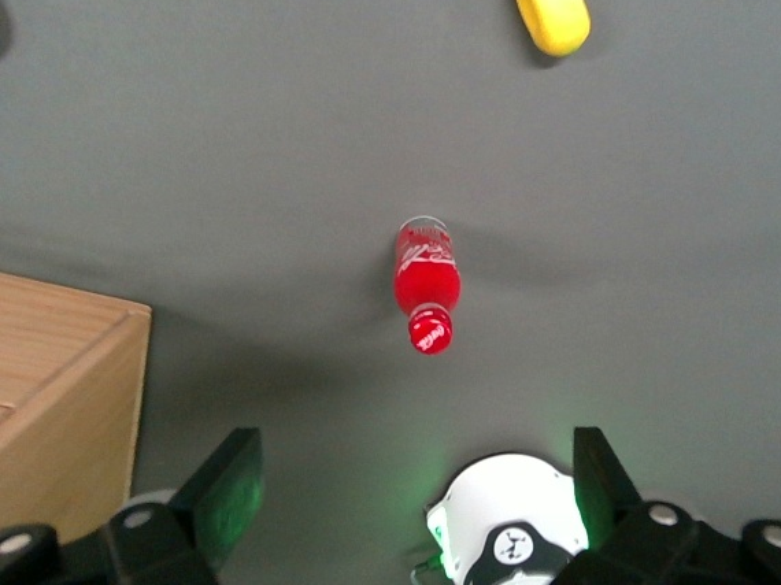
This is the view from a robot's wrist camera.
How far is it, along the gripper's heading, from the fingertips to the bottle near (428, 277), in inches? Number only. 9.1
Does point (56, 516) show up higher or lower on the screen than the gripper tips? lower
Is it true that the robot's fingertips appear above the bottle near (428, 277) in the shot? no
